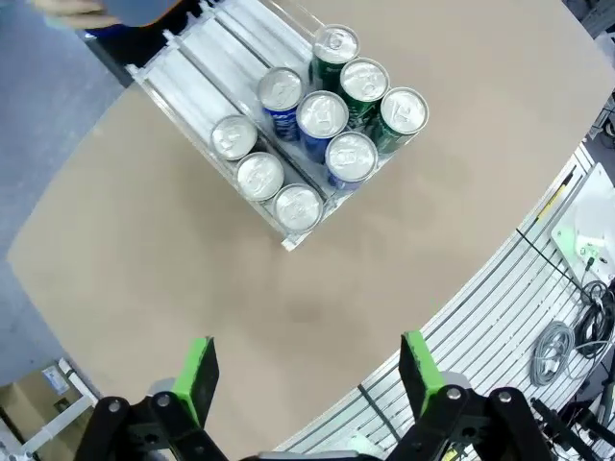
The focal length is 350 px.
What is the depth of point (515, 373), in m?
0.626
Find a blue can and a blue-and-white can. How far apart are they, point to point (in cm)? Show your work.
Blue can: pixel (281, 86), depth ≈ 33.9 cm
Blue-and-white can: pixel (351, 157), depth ≈ 34.0 cm
Difference across the image ≈ 10.5 cm
Depth difference = 34.0 - 33.9 = 0.1 cm
Straight-line distance = √(difference across the image² + depth difference²) = √(10.5² + 0.1²) = 10.5 cm
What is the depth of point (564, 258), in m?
0.612
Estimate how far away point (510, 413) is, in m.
0.080
